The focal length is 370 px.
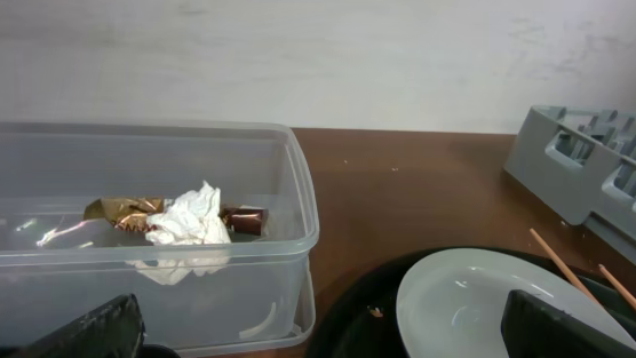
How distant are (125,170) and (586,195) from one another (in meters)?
0.52

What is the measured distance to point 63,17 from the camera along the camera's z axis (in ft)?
1.65

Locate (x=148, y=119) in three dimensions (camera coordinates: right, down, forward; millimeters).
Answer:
(-267, -93, 588)

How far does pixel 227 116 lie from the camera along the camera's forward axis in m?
0.61

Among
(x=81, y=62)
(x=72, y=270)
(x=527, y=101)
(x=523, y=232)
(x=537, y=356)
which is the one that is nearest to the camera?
(x=537, y=356)

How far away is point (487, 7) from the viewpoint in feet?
1.95

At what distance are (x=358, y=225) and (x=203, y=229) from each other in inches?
7.08

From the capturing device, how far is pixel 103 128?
344mm

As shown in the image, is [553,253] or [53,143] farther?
[553,253]

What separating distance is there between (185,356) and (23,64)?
50.3 centimetres

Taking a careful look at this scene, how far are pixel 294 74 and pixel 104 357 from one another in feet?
1.81

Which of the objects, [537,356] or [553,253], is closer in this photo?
[537,356]

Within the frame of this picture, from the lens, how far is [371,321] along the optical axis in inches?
11.69

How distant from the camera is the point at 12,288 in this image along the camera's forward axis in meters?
0.19

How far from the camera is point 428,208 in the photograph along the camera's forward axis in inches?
18.21

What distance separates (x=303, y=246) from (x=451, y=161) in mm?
435

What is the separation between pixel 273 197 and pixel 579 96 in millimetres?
666

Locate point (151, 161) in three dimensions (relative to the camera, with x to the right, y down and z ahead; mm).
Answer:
(-164, -17, 368)

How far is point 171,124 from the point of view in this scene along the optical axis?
0.36 metres

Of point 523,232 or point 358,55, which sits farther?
point 358,55

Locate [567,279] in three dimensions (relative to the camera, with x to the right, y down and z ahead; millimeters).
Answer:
(237, 95, 343)

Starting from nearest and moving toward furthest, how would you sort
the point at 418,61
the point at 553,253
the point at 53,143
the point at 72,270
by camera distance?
the point at 72,270 → the point at 53,143 → the point at 553,253 → the point at 418,61

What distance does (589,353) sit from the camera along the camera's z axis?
0.210ft
